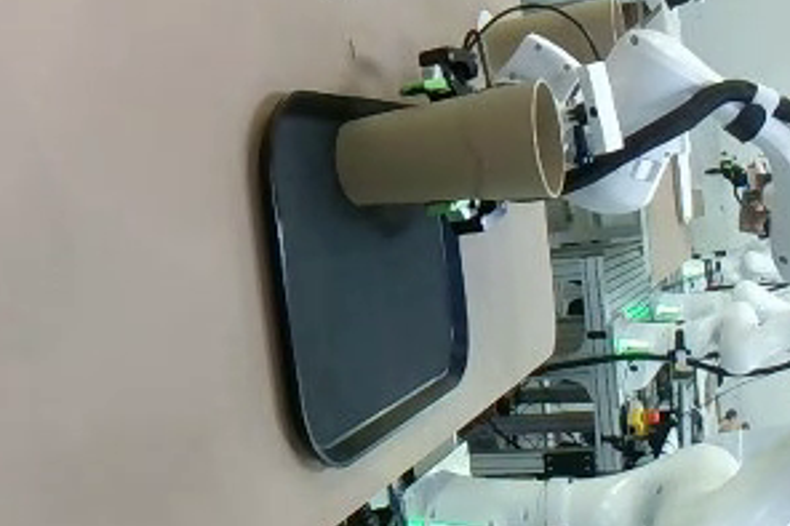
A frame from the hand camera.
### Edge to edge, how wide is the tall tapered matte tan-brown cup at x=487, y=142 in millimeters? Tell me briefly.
Something like 72mm.

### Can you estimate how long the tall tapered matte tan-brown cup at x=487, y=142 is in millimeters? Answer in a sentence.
My estimate is 167mm.

